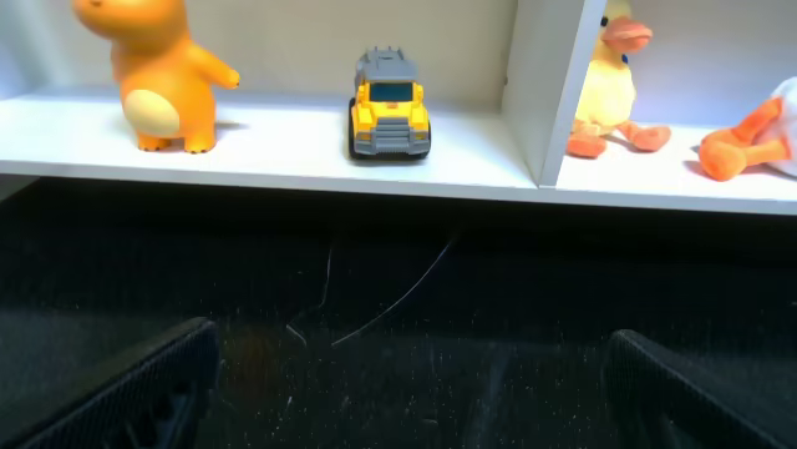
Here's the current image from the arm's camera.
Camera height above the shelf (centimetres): 14.3
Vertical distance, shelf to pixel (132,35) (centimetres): 8.9
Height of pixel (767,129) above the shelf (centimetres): 3.2
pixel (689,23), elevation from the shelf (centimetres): 8.8
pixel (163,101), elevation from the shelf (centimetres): 4.6
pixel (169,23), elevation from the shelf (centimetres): 9.5
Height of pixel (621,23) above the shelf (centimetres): 9.4
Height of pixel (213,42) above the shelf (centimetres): 5.2
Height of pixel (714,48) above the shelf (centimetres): 6.9
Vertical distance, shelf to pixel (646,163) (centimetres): 0.0
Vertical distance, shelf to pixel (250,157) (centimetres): 0.0
